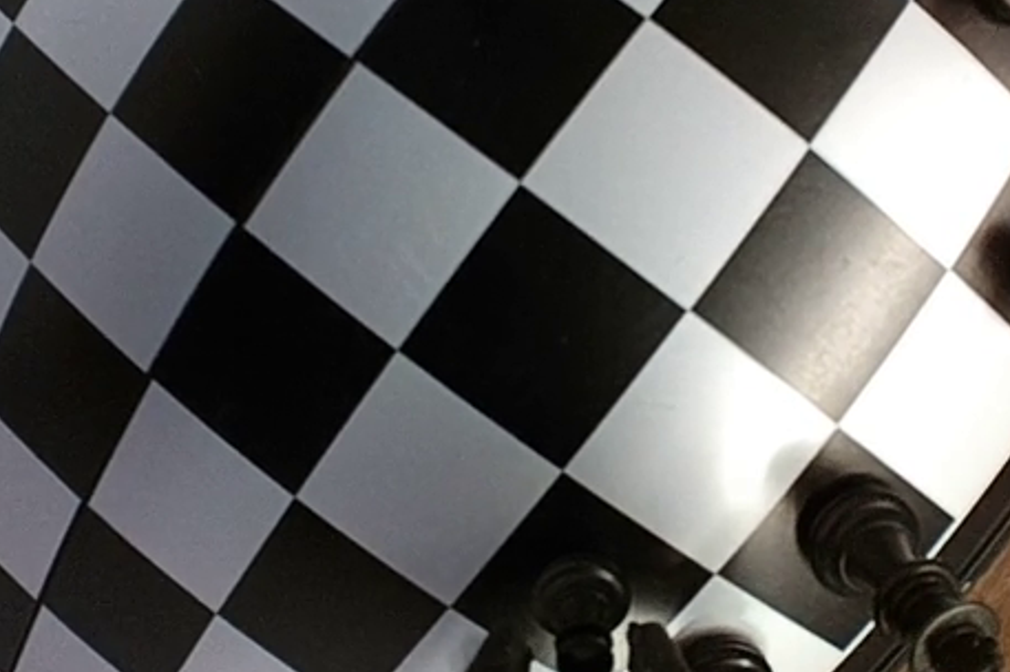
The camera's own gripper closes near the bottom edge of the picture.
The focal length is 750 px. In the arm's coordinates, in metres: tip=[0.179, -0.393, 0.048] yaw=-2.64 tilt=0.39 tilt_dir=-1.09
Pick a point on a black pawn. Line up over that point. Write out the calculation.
Black pawn: at (580, 609)
Spot straight below the gripper: (580, 641)
Error right in the image ~ 0.000 m
Error up in the image ~ 0.001 m
Image right, in the arm's axes = (cos(yaw), sin(yaw)) = (cos(-2.64), sin(-2.64)) = (-0.877, -0.481)
Image up, in the arm's axes = (-sin(yaw), cos(yaw)) = (0.481, -0.877)
Move = error right * image right + error up * image up = 0.000 * (-0.877, -0.481) + 0.001 * (0.481, -0.877) = (0.000, -0.001) m
New position = tip + move = (0.179, -0.393) + (0.000, -0.001) = (0.179, -0.394) m
Distance to move = sqrt(0.000**2 + (-0.001)**2) = 0.001 m
Lined up to begin with (within 0.02 m)? 0.001 < 0.02, so yes
